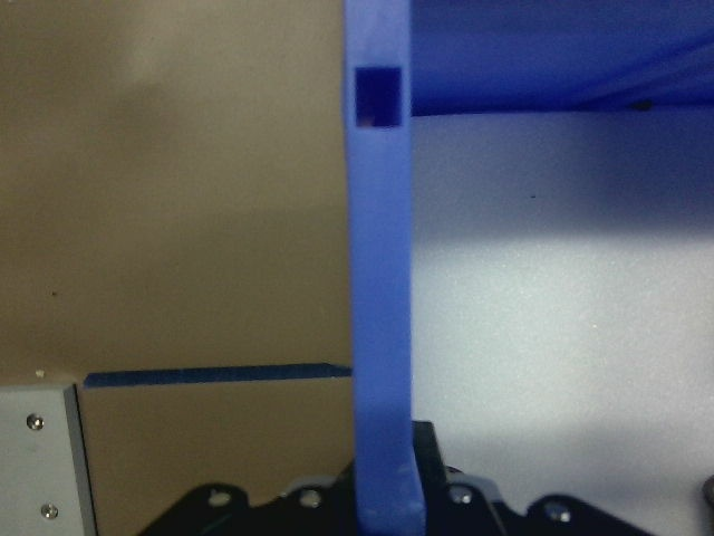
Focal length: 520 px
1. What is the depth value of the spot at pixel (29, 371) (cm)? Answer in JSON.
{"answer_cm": 32.2}
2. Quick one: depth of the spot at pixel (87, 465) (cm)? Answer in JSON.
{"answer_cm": 33.4}
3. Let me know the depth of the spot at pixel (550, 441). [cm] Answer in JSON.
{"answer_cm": 31.5}
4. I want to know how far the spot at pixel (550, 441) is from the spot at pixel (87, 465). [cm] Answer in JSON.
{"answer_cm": 29.5}
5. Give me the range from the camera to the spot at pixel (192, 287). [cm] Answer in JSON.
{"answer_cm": 31.6}
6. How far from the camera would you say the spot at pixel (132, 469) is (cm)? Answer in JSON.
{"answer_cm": 33.4}
